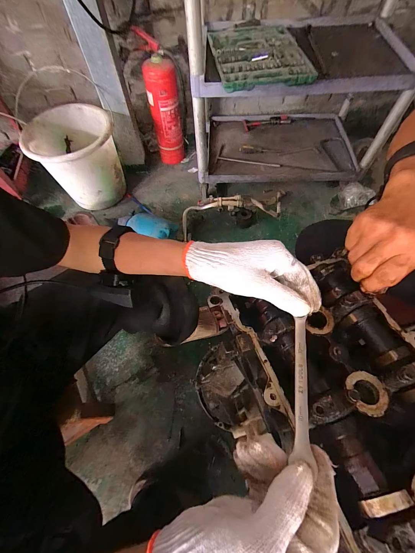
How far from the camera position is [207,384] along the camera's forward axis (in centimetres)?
53.9

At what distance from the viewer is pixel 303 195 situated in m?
1.078

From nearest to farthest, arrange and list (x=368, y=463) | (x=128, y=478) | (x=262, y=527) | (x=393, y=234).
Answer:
(x=262, y=527) → (x=368, y=463) → (x=393, y=234) → (x=128, y=478)

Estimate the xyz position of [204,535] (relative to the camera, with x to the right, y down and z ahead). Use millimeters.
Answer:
(-2, 166, 153)

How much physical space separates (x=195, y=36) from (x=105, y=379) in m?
1.009

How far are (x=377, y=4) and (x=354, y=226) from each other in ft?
4.389

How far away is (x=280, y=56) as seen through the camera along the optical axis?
2.294 feet

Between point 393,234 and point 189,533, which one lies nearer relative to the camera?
point 189,533

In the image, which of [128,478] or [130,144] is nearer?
[128,478]

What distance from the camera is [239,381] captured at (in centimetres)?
49.3

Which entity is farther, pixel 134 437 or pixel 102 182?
pixel 102 182

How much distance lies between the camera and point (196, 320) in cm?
65.8

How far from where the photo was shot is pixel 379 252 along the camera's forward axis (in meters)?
0.249

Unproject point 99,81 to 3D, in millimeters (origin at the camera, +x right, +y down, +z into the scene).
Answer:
(-378, -683, 837)

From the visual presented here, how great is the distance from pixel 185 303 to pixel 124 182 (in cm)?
80.2

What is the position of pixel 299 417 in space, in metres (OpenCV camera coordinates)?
(0.078, 0.120, 0.203)

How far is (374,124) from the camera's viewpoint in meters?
1.322

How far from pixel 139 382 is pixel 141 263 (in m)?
0.587

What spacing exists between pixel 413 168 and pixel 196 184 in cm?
94.3

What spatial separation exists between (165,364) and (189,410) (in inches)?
6.05

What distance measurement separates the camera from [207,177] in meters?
0.990

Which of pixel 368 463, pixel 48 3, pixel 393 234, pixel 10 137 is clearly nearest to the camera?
pixel 368 463

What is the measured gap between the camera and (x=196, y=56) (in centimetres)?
65.2
